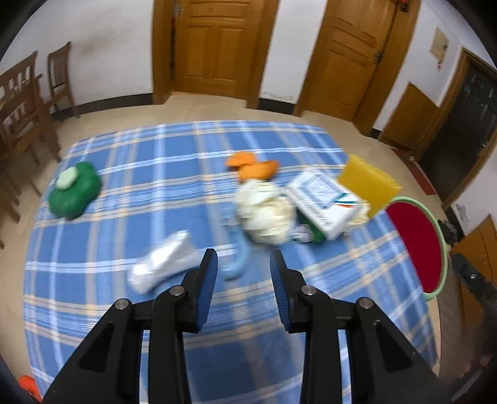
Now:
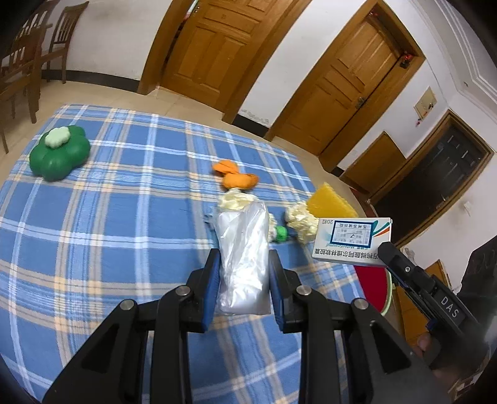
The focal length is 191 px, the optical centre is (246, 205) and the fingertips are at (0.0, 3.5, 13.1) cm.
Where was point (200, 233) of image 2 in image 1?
[218, 239]
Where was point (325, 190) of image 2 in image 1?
[354, 162]
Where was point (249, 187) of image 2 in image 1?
[269, 175]
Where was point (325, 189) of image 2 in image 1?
[354, 161]
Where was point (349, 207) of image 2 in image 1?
[385, 175]
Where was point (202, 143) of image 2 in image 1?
[213, 140]
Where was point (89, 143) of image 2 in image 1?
[100, 173]
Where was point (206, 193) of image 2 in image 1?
[223, 193]
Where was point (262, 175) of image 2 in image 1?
[284, 157]
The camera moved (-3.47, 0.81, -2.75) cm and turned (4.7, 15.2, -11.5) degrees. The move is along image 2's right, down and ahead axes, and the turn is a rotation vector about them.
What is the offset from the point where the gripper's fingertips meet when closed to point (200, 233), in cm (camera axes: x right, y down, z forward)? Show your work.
In image 1: (218, 239)
Lens distortion: small
With the camera's turn undone = (218, 239) rotated by (-4.7, -15.2, 11.5) degrees = (153, 247)
Parallax in x = 153 − 200 = -47 px
Pixels from centre = 153 − 246 = -93 px
Depth = (focal length × move right − pixels from centre × move ahead) ÷ parallax = (191 × (-3.47) − (-93) × (-2.75)) ÷ (-47) = (-662.77 − 255.75) ÷ (-47) = -918.52 ÷ (-47) = 19.5 cm
Right of the camera = (x − centre x) × depth ÷ focal length = (200 − 246) × 19.5 ÷ 191 = -4.7 cm
Down from the camera = (y − centre y) × depth ÷ focal length = (233 − 205) × 19.5 ÷ 191 = 2.9 cm
From the fingertips = (right, down, depth) − fingertips = (-4.7, 2.9, 19.5) − (0.0, 3.5, 13.1) = (-4.7, -0.6, 6.4) cm
Would closing now pinch that exact spot? no
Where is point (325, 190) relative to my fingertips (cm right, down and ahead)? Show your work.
In image 1: (354, 162)
Lens distortion: too large to triangulate
Depth by eye ≈ 26.2 cm
Right of the camera ≈ 11.7 cm
Down from the camera ≈ -2.3 cm
From the fingertips = (right, down, depth) − fingertips = (11.7, -2.3, 26.2) − (0.0, 3.5, 13.1) = (11.7, -5.8, 13.1) cm
Would closing now pinch that exact spot? no
